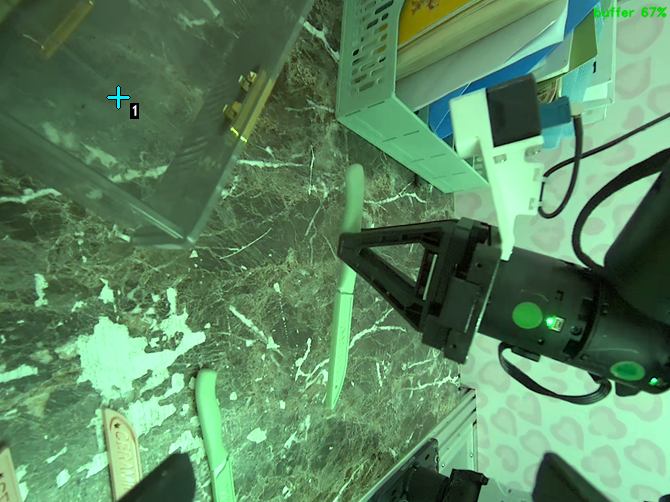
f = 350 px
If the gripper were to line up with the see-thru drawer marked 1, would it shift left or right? Left.
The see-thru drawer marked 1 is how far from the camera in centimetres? 26.3 centimetres.
